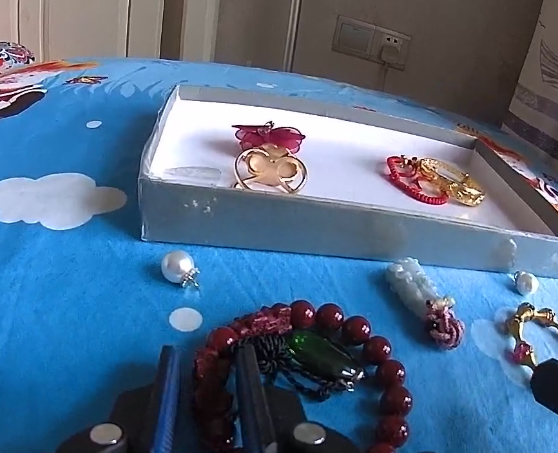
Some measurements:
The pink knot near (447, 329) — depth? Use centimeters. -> 15.4 cm
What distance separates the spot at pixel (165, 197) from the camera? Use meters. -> 0.166 m
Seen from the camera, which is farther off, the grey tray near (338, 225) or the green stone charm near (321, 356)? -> the grey tray
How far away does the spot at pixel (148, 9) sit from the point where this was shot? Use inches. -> 30.2 in
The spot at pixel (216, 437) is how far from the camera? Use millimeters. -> 102 mm
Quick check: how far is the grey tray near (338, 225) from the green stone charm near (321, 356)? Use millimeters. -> 70 mm
